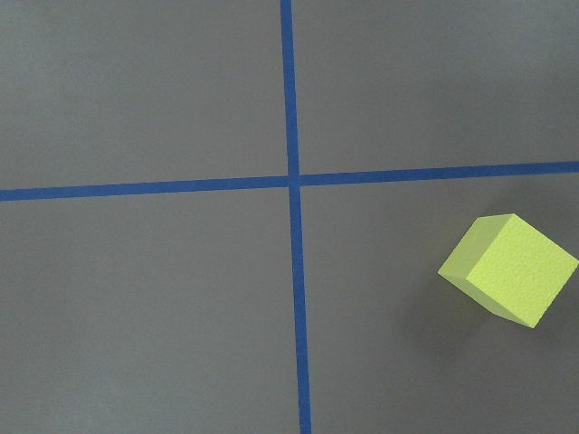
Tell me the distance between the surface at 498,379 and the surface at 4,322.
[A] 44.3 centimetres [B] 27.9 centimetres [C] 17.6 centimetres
A

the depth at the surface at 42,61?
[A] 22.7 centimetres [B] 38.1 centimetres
B

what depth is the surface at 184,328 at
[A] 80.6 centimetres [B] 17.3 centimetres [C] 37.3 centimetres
C

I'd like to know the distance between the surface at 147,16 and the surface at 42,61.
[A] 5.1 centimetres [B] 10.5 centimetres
B

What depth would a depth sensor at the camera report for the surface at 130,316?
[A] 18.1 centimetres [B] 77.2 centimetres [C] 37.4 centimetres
C

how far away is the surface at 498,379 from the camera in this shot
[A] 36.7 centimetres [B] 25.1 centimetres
A

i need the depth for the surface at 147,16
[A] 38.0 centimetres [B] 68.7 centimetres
A

